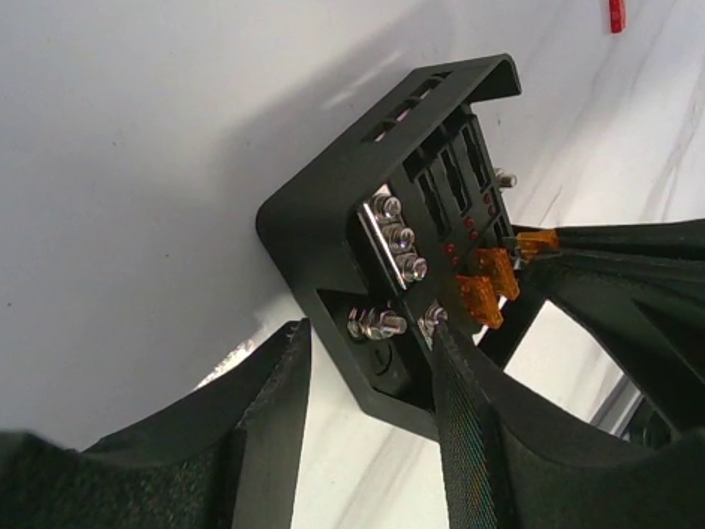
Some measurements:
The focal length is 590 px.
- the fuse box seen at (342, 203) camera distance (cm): 13.4
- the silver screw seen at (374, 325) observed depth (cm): 15.8
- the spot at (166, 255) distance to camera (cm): 13.6
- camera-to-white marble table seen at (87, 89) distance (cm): 12.0
